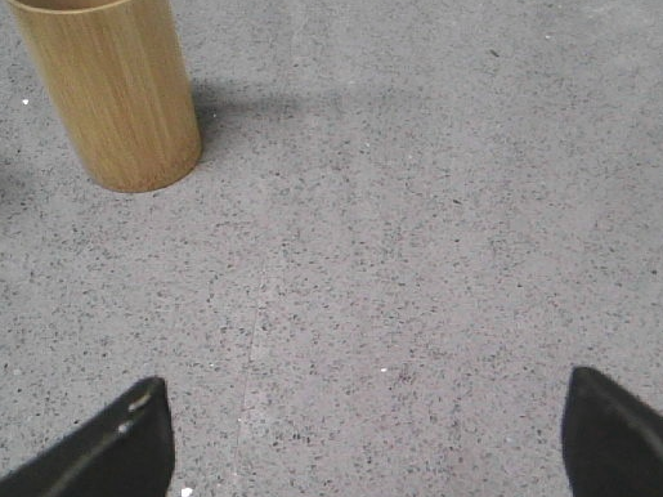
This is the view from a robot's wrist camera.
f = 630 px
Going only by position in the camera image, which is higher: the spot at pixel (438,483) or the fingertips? the fingertips
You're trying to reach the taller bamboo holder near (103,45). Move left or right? left
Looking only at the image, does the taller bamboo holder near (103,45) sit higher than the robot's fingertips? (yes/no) yes
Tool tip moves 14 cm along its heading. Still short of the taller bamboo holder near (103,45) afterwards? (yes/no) yes
